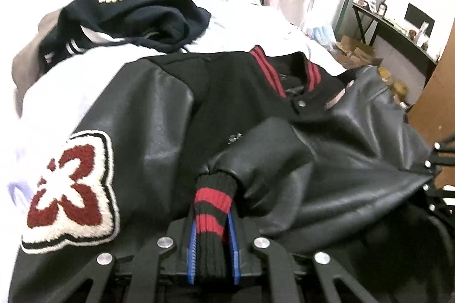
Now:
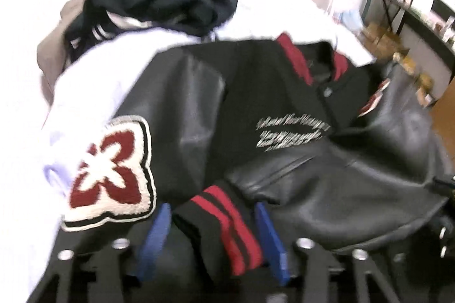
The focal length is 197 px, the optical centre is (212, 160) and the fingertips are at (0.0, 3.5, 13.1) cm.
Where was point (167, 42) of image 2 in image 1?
[137, 56]
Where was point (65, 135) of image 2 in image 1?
[27, 150]
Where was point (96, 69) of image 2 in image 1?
[63, 82]
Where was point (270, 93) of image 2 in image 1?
[241, 107]
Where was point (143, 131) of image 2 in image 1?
[105, 146]
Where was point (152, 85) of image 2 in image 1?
[117, 98]
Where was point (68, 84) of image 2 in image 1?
[34, 98]
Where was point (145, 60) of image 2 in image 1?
[112, 74]
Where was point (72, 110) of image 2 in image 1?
[37, 124]
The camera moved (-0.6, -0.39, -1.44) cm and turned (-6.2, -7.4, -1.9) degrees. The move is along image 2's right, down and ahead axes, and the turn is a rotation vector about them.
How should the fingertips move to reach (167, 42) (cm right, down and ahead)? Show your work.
Match in image 1: (137, 56)
Lens distortion: too large to triangulate
Depth by eye ≈ 25.0 cm
Right of the camera ≈ -6.7 cm
Down from the camera ≈ -17.5 cm
From the fingertips = (right, down, depth) − fingertips = (-6.7, -17.5, 25.0) − (0.0, 3.5, 13.1) = (-6.7, -21.0, 11.9) cm
Between the fingers? no
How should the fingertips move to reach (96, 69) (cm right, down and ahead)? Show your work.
Match in image 1: (63, 82)
Lens distortion: too large to triangulate
Depth by eye ≈ 19.4 cm
Right of the camera ≈ -14.4 cm
Down from the camera ≈ -11.3 cm
From the fingertips = (right, down, depth) − fingertips = (-14.4, -11.3, 19.4) − (0.0, 3.5, 13.1) = (-14.4, -14.8, 6.3) cm
Between the fingers? no
